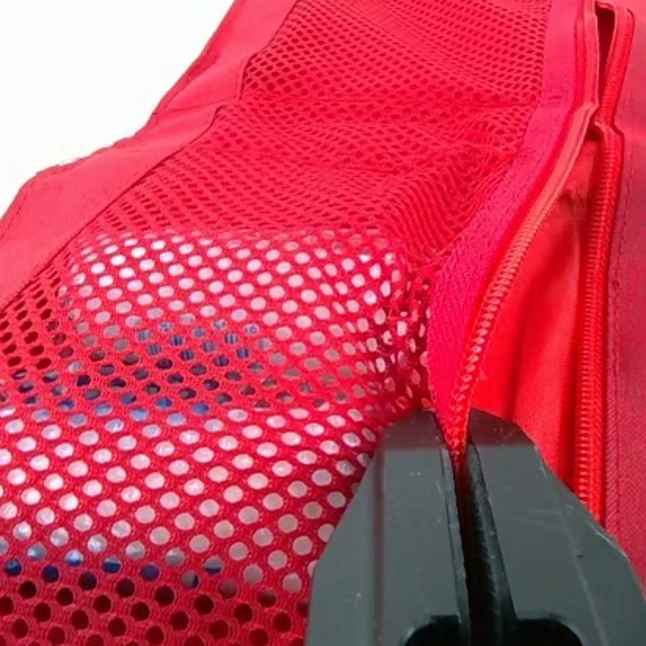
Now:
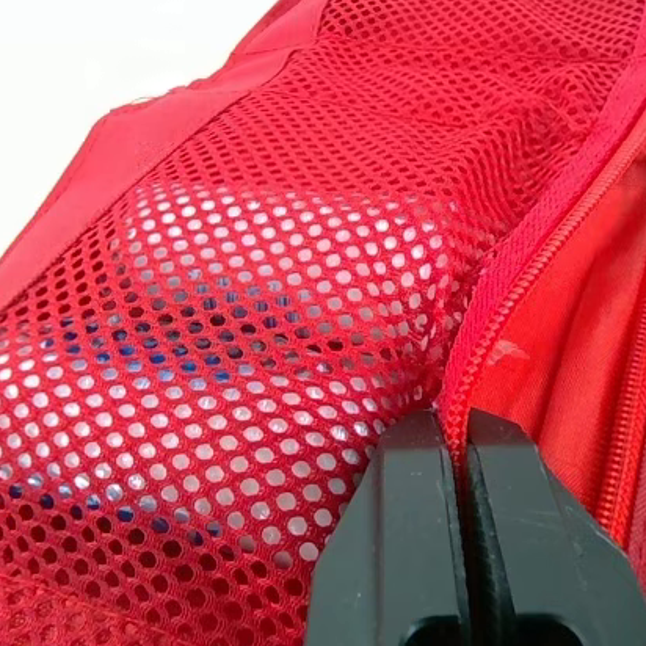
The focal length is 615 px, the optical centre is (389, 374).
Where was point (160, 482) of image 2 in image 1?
moved
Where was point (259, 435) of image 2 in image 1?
moved
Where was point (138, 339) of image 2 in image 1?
moved
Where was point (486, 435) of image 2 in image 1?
on the gripper
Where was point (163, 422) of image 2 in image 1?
moved
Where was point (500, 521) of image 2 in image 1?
on the gripper
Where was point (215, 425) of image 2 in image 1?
moved
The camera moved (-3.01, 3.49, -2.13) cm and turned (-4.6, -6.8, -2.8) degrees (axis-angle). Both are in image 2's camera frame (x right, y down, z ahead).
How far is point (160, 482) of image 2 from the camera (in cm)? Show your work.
In image 1: it moved, so can't triangulate
Depth by eye ~ 9.1 cm
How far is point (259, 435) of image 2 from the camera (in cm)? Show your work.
In image 1: it moved, so can't triangulate
Depth by eye ~ 9.3 cm
